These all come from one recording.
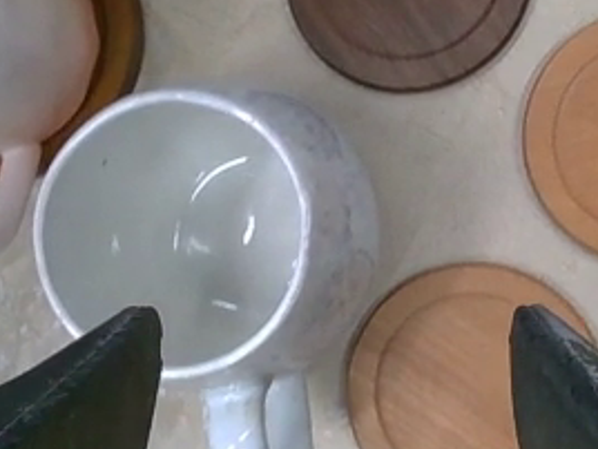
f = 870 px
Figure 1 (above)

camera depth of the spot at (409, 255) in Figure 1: 31.1 centimetres.
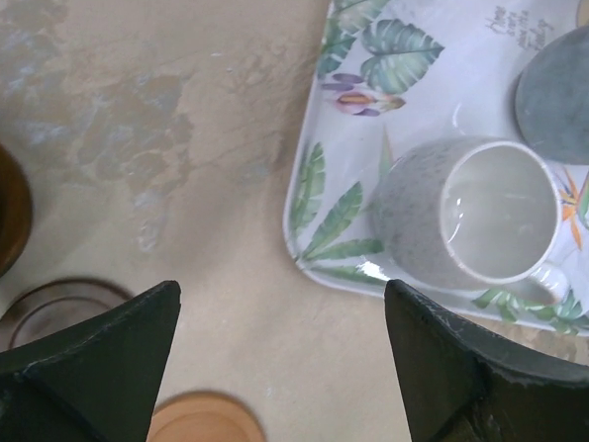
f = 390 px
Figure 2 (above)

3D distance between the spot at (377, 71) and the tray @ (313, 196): 10.4 centimetres.
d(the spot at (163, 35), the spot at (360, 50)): 13.6 centimetres.
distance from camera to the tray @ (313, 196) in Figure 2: 27.0 centimetres.
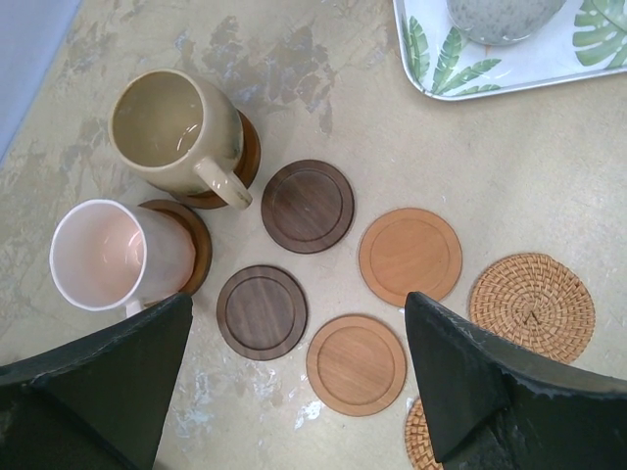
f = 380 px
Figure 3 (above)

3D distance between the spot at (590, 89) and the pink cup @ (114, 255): 45.5 centimetres.
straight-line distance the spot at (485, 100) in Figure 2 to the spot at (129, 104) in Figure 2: 26.2 centimetres.
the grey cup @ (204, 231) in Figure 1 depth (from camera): 32.4 centimetres.
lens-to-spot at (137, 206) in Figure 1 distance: 28.3 centimetres.
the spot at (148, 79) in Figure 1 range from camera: 33.7 centimetres.
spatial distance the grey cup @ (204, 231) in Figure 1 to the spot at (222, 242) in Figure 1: 0.8 centimetres.
